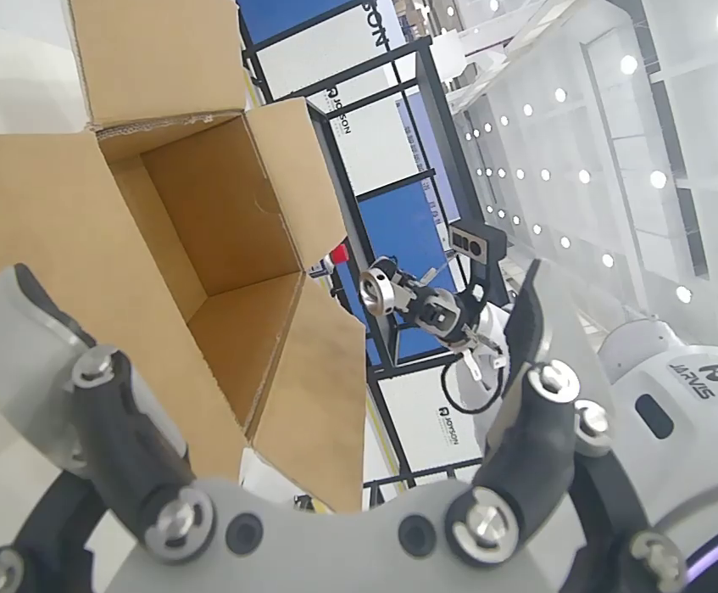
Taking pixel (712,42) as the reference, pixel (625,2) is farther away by 0.54 meters.
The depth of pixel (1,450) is 0.25 meters.
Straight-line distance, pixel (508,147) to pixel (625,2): 2.51 meters.
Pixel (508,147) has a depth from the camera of 6.43 meters.
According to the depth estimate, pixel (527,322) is 0.10 meters from the camera.
